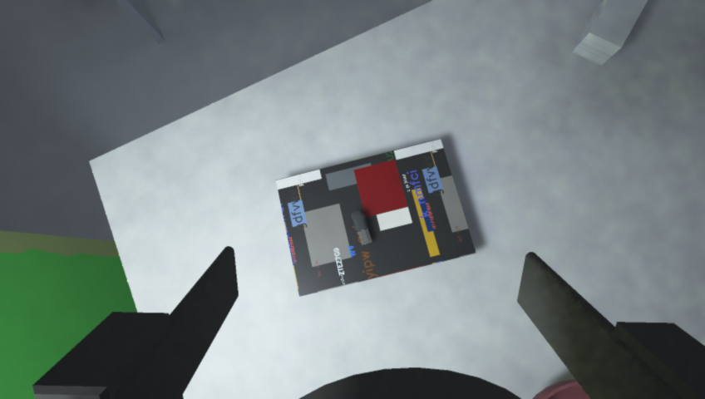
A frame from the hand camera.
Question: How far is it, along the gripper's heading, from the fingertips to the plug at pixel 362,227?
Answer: 22.5 centimeters or so.

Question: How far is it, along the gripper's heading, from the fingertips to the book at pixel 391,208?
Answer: 24.6 centimeters or so.

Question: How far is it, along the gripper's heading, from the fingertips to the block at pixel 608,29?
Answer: 32.1 centimeters or so.

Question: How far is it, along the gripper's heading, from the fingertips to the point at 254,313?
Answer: 21.8 centimeters or so.

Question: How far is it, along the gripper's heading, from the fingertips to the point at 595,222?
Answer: 24.8 centimeters or so.

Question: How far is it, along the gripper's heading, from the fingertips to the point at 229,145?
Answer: 31.8 centimeters or so.

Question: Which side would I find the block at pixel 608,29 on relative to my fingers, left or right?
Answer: right

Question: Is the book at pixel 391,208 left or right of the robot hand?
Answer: right

